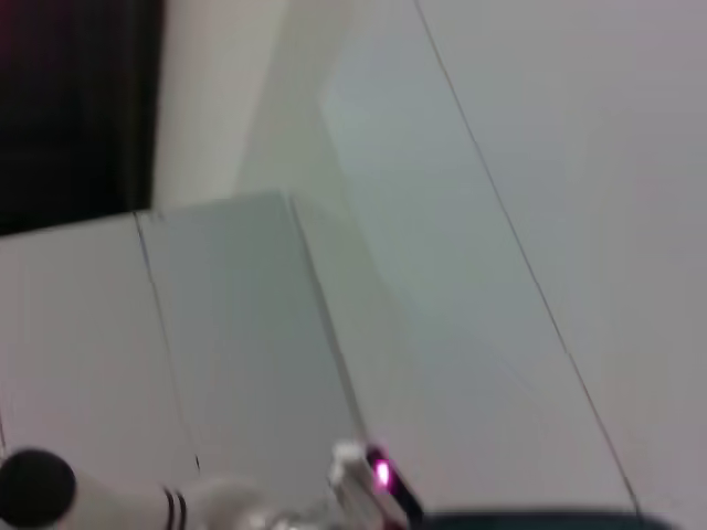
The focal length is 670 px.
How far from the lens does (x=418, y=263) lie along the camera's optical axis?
1070mm

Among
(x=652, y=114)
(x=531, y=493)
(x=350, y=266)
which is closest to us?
(x=652, y=114)

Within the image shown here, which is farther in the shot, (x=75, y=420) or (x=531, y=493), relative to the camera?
(x=75, y=420)

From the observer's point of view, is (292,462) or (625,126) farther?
(292,462)

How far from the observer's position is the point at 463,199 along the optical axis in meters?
0.915

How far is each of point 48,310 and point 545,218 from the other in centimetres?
117.7

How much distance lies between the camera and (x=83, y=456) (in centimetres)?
140.2

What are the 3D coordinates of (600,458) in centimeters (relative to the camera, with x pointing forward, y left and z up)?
(76.6, -27.2, -21.7)

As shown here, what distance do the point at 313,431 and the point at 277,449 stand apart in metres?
0.088

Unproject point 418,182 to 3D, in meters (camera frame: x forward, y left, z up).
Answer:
(1.023, -0.088, 0.131)

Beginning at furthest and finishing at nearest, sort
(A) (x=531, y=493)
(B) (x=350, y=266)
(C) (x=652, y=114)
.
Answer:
(B) (x=350, y=266)
(A) (x=531, y=493)
(C) (x=652, y=114)

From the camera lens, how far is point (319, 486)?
146.6 centimetres

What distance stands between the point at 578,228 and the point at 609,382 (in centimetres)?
17.1

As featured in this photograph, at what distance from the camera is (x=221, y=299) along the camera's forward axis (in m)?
1.593

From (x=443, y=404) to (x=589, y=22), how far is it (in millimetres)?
641

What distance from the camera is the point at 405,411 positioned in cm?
123.8

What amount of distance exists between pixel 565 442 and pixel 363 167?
59.5cm

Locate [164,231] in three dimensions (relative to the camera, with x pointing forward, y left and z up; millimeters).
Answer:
(1641, 482, 90)

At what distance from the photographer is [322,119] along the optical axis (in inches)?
52.60

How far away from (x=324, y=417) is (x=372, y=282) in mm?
424

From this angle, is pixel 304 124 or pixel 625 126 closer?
pixel 625 126

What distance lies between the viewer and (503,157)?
0.816 meters

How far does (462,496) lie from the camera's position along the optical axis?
1.094 meters
